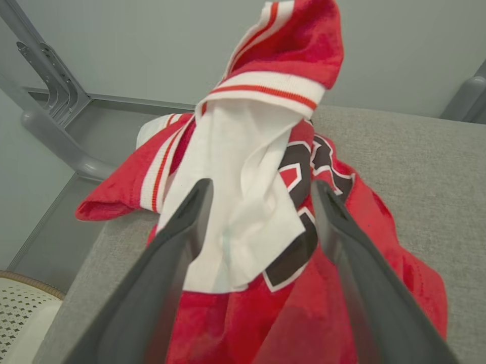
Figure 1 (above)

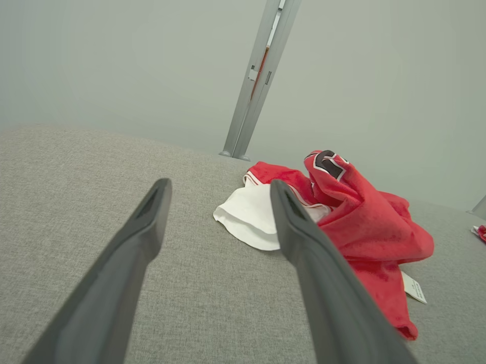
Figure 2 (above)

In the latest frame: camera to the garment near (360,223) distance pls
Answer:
0.24 metres
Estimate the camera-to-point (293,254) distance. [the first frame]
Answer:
0.12 metres
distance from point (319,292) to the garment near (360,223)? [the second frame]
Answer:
0.19 metres
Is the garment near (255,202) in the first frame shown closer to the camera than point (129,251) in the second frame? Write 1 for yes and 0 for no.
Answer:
0
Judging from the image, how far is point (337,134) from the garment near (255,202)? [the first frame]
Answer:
0.13 metres
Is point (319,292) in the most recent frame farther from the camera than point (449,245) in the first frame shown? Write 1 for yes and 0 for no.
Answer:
0
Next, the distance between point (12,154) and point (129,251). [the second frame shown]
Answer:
0.34 metres
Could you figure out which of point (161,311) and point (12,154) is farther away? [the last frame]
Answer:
point (12,154)
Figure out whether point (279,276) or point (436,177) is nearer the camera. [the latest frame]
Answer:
point (279,276)
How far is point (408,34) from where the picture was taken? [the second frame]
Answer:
0.67 metres
